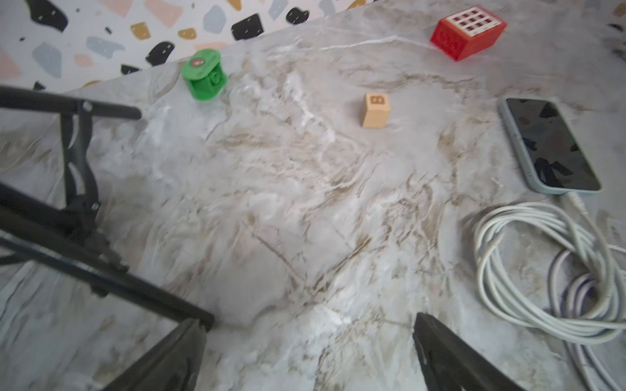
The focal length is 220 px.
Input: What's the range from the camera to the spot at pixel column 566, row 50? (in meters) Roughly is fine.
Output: 0.41
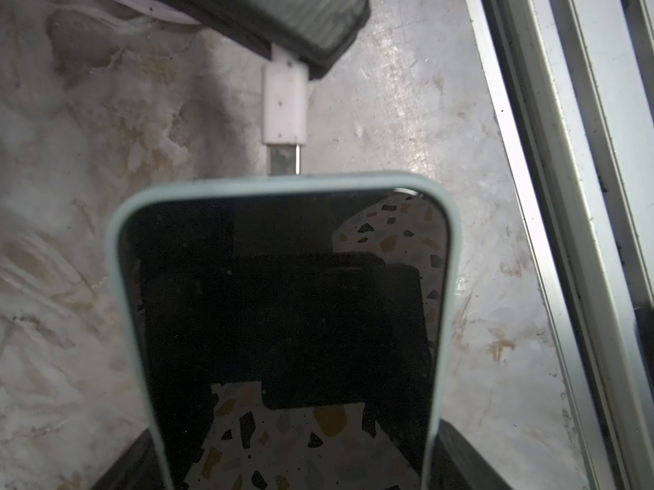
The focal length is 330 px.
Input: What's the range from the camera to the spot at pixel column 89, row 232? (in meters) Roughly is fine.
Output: 0.15
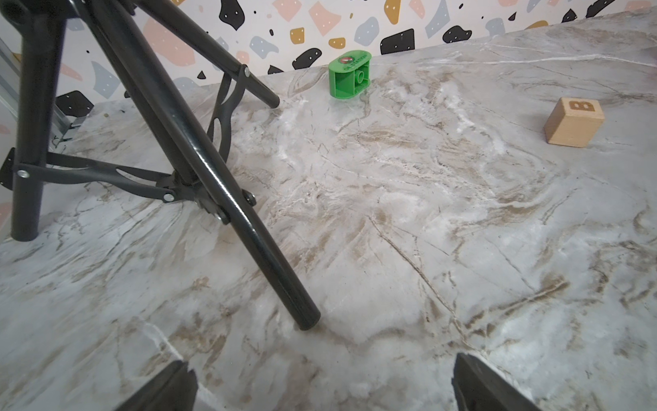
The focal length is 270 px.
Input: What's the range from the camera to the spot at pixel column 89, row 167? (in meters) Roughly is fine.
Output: 0.20
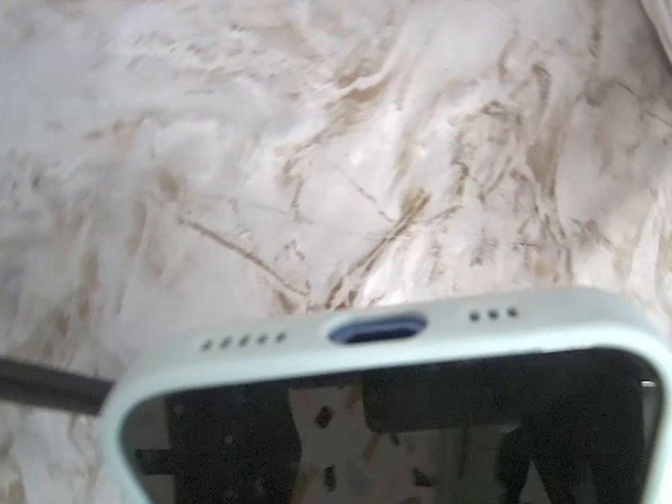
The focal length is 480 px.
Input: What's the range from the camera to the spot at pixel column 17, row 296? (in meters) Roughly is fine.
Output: 0.25
